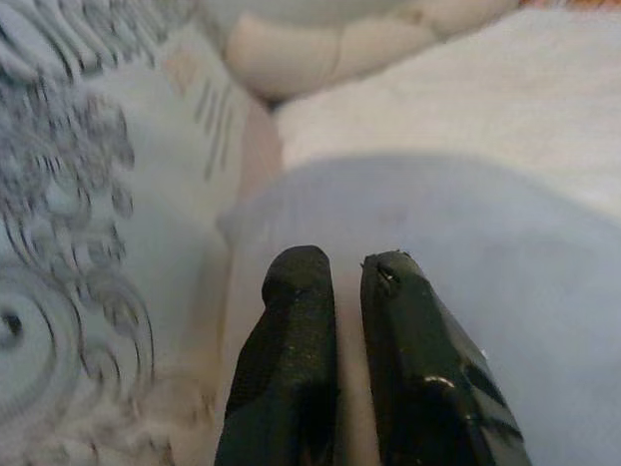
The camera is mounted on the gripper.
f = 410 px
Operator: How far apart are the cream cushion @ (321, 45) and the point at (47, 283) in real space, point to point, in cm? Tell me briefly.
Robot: My estimate is 88.0 cm.
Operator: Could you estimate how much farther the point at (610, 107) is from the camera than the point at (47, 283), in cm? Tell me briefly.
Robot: The point at (610, 107) is farther by 34.9 cm.
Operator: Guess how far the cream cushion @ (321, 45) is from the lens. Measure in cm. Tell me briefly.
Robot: Approximately 91.4 cm.
